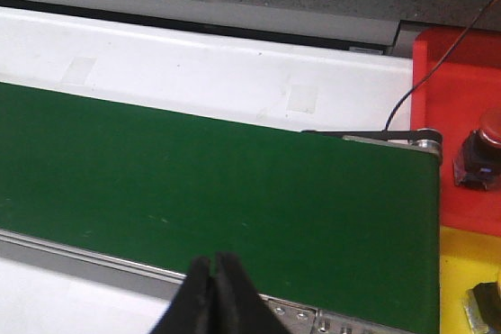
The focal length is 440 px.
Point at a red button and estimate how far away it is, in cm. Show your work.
Position in the image: (489, 121)
Edge pixels: (490, 108), (490, 144)
Size in the image = 144 - 108 = 36 px
Physical size: about 3.0 cm
Depth = focal length * physical size / size in the image = 440 * 3.0 / 36 = 36.7 cm
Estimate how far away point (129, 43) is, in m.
0.574
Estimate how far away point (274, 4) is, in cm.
50.1
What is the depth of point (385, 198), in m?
0.339
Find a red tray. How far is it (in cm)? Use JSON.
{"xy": [450, 103], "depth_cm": 47.2}
